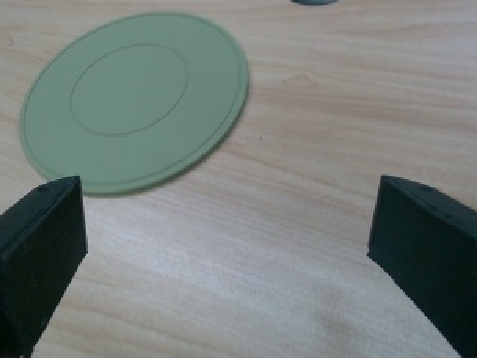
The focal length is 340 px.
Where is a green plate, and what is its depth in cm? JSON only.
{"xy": [134, 105], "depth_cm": 22.8}
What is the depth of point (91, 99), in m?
0.239
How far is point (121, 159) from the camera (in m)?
0.208
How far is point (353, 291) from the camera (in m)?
0.148
